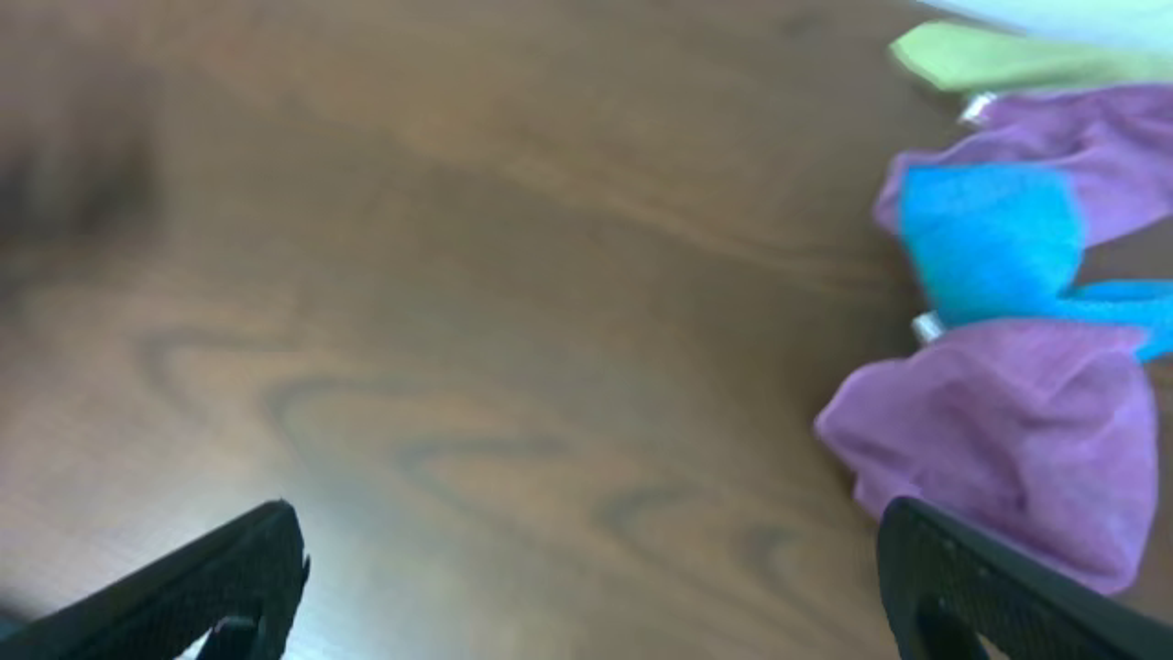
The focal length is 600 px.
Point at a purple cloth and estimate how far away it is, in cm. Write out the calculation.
Pixel: (996, 428)
Endpoints: (855, 373), (1156, 473)
Size in pixels = √((1156 − 855)² + (473 − 373)²) = 317 px
Actual size ≈ 20.8 cm
Distance = focal length × actual size ÷ size in pixels = 600 × 20.8 ÷ 317 = 39.4 cm
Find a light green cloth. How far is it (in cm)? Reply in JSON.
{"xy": [975, 61], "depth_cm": 52.9}
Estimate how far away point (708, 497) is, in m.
0.394
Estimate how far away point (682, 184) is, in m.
0.480
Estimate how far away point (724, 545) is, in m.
0.384
